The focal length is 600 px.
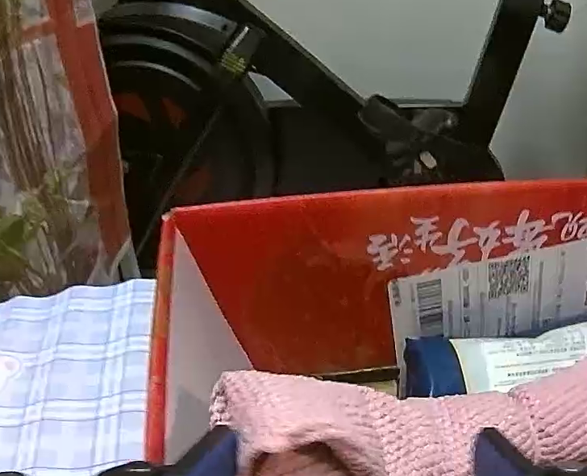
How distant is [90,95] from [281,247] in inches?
25.96

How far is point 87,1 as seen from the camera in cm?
78.8

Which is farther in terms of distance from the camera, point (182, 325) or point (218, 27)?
point (218, 27)

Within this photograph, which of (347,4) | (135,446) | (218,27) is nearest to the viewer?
(135,446)

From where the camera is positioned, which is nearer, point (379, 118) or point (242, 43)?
point (379, 118)

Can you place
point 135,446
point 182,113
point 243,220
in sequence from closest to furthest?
point 243,220
point 135,446
point 182,113

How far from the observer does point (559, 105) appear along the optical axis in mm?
1172

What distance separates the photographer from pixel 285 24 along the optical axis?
115.7 cm

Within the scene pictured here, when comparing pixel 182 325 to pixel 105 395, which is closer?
pixel 182 325

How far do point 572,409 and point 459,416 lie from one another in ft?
0.17

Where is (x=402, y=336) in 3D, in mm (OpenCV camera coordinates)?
(59, 53, 320)

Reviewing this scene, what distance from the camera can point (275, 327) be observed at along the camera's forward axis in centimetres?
30.9

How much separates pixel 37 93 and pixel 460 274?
0.61 m

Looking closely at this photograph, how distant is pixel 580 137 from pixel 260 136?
2.302 feet

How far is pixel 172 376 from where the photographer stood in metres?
0.20

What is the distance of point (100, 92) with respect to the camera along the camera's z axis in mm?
854

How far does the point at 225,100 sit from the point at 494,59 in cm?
42.9

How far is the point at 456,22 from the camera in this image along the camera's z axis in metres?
1.11

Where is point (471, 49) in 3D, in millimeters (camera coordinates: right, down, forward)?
(348, -385, 1136)

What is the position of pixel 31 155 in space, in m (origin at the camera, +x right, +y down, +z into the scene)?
(-0.335, -0.111, 0.718)

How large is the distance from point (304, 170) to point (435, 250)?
79.8cm

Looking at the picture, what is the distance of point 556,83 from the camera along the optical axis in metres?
1.15

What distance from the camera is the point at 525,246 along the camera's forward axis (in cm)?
29.6
